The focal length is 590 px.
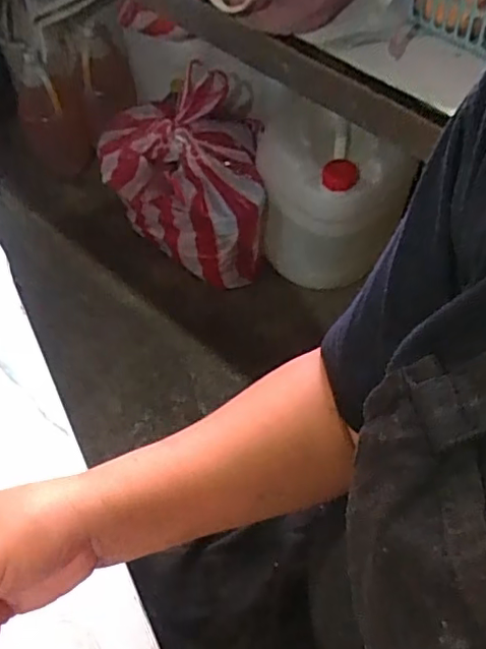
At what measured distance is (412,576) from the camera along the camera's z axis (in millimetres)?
204

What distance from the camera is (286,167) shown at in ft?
4.15

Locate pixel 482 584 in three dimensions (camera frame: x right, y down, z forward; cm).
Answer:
(7.8, 8.5, 18.1)

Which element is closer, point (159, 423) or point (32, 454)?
point (32, 454)

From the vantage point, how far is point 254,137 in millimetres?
1370

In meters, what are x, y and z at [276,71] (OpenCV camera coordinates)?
(0.043, -0.341, 0.939)

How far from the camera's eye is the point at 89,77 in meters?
1.72

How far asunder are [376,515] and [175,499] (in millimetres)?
118

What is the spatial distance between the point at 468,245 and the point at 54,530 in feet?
0.70

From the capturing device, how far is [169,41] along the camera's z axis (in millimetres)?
1569

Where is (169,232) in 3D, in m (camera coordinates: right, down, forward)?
(-0.166, -0.187, 1.364)

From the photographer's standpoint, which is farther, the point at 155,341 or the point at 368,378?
the point at 155,341

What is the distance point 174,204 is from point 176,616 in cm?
99.6

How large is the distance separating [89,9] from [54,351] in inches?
30.78

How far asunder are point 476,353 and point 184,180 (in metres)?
1.13

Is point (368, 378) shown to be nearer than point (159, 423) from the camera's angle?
Yes

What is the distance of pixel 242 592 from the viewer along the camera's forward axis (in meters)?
0.43

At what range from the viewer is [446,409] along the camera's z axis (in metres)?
0.22

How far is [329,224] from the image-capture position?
1.33 metres

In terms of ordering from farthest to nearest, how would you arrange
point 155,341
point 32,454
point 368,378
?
point 155,341 > point 32,454 > point 368,378

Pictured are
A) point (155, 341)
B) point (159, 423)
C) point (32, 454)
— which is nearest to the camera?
point (32, 454)

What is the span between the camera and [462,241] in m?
0.24

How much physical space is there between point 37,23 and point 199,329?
2.527 ft
